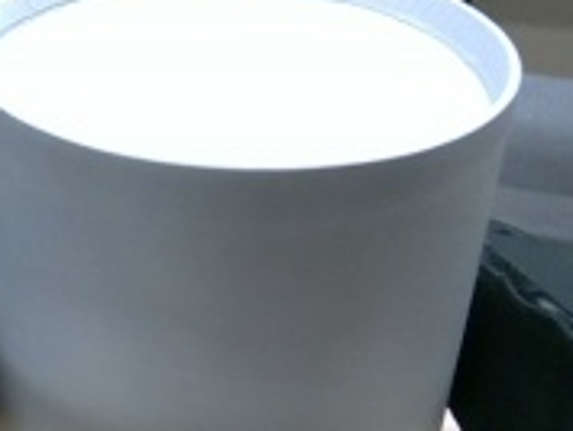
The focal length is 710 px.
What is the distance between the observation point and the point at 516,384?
0.276 feet

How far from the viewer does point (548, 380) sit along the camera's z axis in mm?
79

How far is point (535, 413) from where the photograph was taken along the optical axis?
3.20 inches

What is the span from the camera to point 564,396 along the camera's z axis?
3.03 inches

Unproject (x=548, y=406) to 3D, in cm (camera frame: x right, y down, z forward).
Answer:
(2.7, 2.0, 7.9)

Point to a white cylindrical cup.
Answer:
[228, 283]

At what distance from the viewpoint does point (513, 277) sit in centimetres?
8.6

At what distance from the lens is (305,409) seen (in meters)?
0.064

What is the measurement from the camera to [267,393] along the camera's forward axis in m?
0.061

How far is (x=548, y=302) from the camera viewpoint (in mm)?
81

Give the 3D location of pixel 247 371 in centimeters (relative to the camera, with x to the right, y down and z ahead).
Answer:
(-0.3, 1.3, 6.0)
